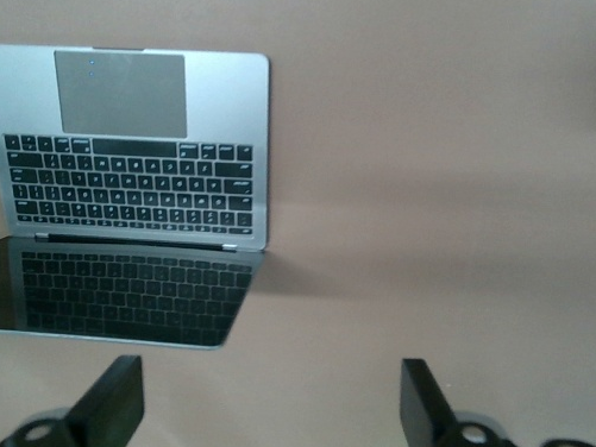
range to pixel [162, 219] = 51cm
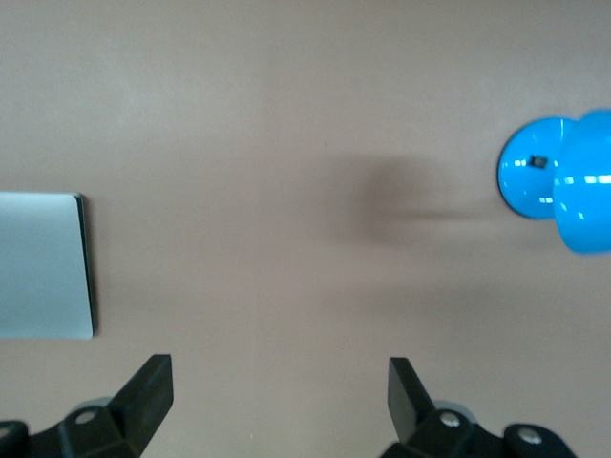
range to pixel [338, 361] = 56cm
